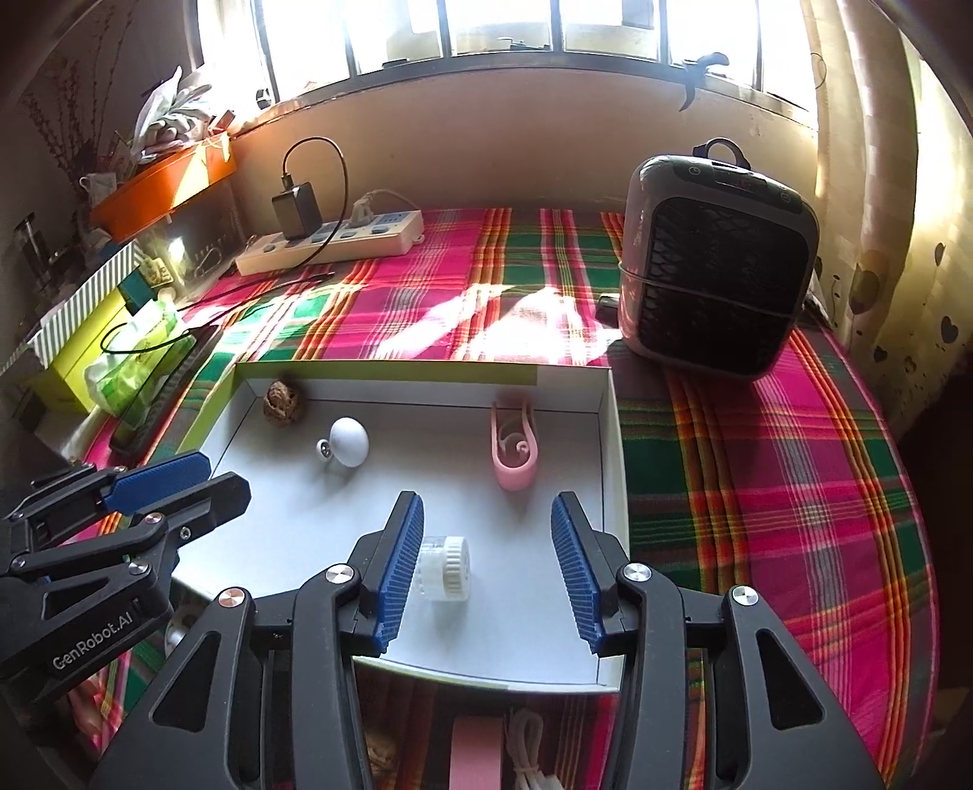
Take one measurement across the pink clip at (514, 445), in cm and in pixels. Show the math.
True span ≈ 3.6 cm
Opposite edges: (514, 418), (514, 490)
Span in pixels = 490 − 418 = 72 px
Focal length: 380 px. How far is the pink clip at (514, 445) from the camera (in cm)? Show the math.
Distance from the camera = focal length × true span / span in pixels = 380 × 3.6 / 72 = 19.0 cm
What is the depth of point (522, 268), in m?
0.32
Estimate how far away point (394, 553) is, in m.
0.09
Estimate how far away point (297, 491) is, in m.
0.19
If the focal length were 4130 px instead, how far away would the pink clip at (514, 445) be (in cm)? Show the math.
Distance from the camera = focal length × true span / span in pixels = 4130 × 3.6 / 72 = 206.5 cm
